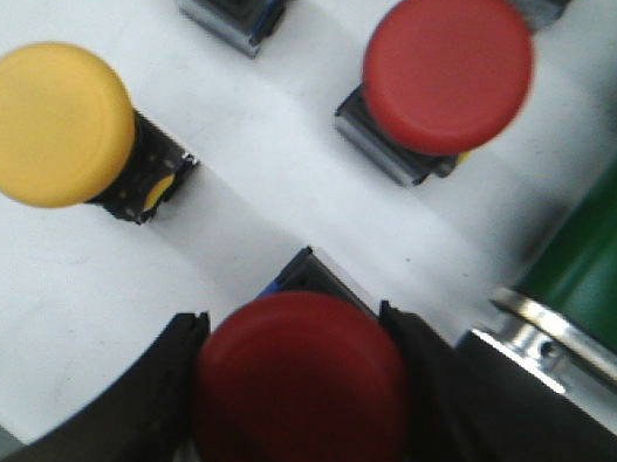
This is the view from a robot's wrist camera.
* **the spot at pixel (424,125) distance from lens (m):** 0.130
* **distance from the spot at pixel (212,30) to the spot at pixel (487,14) (m):** 0.106
* **the spot at pixel (212,30) camera range (m):** 0.201
